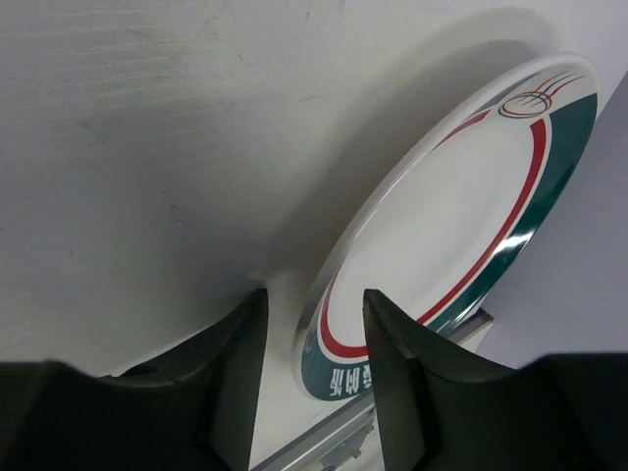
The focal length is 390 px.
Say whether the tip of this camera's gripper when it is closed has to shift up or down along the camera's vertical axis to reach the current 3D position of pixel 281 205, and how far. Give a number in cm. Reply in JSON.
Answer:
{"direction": "up", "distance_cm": 3.3}

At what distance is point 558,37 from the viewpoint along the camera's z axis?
16.8 cm

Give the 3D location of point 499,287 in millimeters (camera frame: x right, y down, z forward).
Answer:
(205, 56, 435)

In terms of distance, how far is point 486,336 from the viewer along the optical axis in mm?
476

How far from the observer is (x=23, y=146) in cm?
6.8

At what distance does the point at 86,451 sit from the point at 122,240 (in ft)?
0.19

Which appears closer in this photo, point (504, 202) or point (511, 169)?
point (511, 169)

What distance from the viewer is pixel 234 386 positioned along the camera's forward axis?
0.10 m

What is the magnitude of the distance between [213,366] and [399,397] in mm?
45

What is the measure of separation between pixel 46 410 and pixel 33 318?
0.221ft

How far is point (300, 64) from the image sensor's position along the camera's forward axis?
9.4 centimetres

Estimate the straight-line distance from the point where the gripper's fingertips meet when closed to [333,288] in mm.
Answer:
17

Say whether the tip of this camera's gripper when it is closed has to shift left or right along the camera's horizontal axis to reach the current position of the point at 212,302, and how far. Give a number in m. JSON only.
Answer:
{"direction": "left", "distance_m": 0.033}

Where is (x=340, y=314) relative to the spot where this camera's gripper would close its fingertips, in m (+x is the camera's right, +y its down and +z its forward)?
(0.012, 0.013, 0.035)

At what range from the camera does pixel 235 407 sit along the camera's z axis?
0.10m

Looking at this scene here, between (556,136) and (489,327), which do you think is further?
(489,327)

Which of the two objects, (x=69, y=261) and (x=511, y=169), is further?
(x=511, y=169)

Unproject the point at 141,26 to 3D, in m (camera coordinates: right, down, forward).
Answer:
(-0.032, -0.038, 0.068)

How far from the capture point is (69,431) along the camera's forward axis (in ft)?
0.13

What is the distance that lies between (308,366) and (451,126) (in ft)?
0.36

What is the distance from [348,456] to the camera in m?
0.34

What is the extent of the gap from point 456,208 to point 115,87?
0.562ft

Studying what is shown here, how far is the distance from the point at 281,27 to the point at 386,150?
0.06m

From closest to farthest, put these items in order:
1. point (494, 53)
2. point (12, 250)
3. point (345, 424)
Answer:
point (12, 250)
point (494, 53)
point (345, 424)

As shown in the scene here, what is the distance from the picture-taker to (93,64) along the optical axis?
6.7 centimetres

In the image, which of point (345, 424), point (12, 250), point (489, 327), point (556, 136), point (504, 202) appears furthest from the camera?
point (489, 327)

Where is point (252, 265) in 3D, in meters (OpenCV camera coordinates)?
(-0.022, 0.009, 0.128)
